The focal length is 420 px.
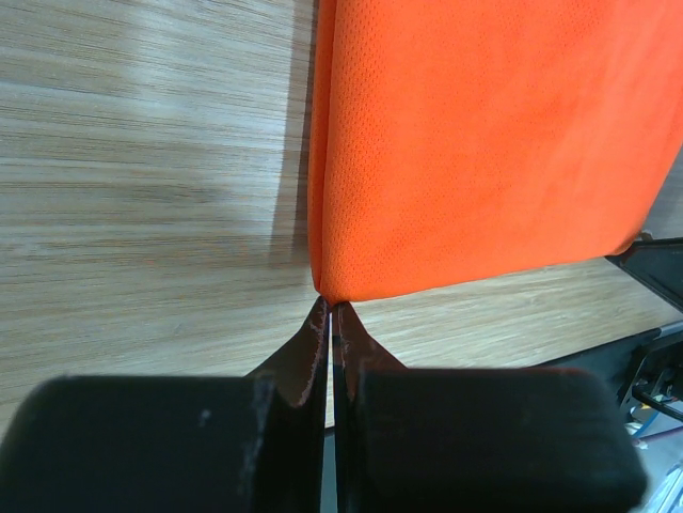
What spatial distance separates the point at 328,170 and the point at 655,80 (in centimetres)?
18.8

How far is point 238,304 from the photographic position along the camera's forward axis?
5.86 inches

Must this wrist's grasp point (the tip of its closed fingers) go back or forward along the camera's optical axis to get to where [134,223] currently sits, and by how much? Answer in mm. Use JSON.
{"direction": "back", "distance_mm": 28}

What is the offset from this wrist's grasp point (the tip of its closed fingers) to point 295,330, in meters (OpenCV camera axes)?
(-0.016, 0.010, 0.018)

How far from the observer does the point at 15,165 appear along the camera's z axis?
0.334ft

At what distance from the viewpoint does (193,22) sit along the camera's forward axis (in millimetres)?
109

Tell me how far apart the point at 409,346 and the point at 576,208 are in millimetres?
110

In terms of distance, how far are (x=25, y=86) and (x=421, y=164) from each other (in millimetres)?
115

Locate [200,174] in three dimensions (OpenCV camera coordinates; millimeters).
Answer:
(-43, -25, 125)

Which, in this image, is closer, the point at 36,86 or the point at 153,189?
the point at 36,86

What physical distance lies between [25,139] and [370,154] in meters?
0.09

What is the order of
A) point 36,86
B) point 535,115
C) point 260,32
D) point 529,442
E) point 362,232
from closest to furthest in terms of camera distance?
point 529,442 → point 36,86 → point 260,32 → point 362,232 → point 535,115

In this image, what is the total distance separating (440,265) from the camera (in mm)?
171

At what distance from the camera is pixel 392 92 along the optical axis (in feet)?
0.44

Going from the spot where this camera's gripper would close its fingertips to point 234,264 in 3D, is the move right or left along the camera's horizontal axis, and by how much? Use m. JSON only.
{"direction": "left", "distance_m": 0.033}

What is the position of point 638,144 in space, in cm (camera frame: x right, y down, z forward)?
(15.8, -6.1, 22.1)

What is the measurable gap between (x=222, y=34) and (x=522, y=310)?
0.710ft

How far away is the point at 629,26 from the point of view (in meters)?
0.18

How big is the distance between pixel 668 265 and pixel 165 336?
0.27m

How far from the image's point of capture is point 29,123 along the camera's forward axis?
100 millimetres

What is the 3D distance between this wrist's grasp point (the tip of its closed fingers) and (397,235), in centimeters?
3.6

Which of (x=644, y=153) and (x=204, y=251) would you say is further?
(x=644, y=153)

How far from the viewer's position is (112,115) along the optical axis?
10.8 centimetres

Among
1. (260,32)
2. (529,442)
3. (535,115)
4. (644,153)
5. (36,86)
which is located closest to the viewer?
(529,442)

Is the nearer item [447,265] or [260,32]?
[260,32]

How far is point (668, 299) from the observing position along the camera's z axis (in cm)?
24.3

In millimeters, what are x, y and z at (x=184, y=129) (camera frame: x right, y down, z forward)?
(-45, -37, 118)
